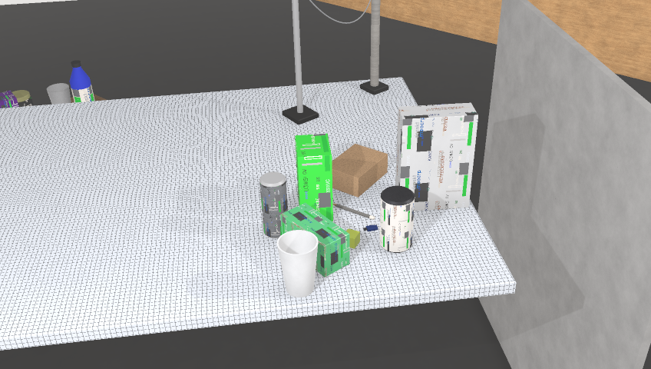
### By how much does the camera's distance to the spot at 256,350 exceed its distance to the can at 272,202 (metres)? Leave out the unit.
0.94

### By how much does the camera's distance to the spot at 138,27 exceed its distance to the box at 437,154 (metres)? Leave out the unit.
3.52

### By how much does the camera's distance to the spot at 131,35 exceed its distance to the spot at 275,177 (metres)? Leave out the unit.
3.43

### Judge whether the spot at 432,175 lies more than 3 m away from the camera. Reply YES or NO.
NO.

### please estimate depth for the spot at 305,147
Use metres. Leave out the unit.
1.44

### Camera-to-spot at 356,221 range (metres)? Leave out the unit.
1.50

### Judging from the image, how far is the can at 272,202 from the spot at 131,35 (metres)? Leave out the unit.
3.80

